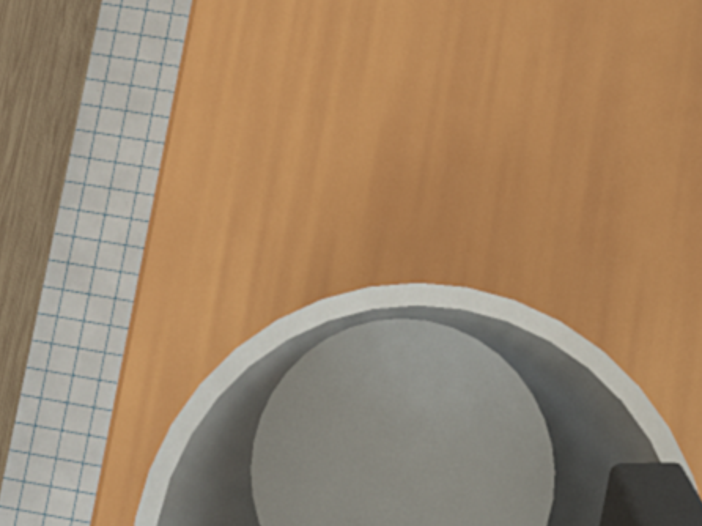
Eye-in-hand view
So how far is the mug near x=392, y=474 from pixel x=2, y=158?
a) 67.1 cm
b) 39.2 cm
a)
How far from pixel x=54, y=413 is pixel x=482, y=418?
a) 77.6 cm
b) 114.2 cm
a)
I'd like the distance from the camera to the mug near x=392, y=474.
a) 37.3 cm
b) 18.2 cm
b)
